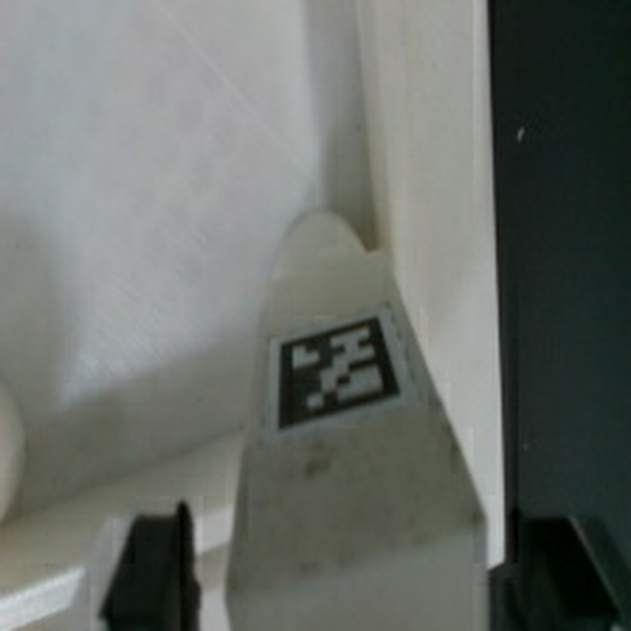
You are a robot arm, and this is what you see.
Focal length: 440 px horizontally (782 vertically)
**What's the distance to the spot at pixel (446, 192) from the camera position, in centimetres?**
about 11.3 cm

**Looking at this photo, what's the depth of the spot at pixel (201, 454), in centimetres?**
about 14.5 cm

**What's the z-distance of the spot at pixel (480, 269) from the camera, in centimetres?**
about 11.7 cm

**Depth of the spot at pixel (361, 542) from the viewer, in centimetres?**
about 5.6 cm

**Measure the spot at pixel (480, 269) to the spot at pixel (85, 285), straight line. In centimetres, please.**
about 11.5 cm

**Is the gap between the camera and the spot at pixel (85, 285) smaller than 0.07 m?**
no

